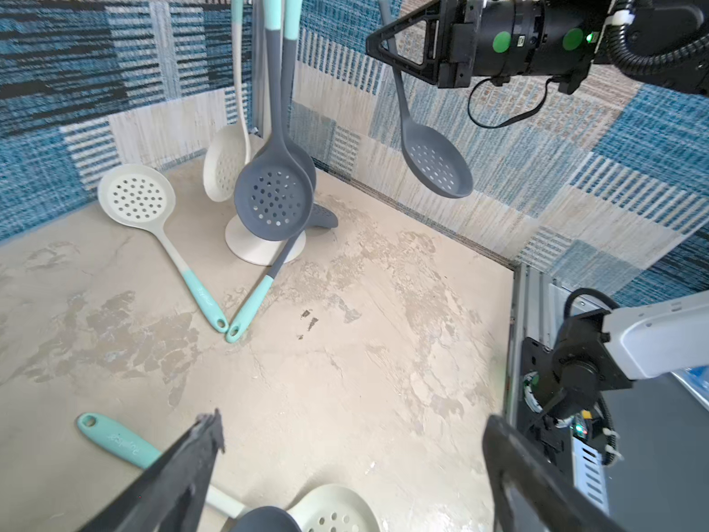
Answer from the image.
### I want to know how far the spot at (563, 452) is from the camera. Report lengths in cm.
~40.2 cm

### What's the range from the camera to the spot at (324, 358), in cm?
~42.0 cm

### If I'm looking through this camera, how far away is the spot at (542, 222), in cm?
~61.7 cm

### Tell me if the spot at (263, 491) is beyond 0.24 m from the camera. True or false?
True

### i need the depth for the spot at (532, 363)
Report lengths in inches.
~19.4 in

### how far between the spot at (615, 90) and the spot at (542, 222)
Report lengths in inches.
~9.1 in

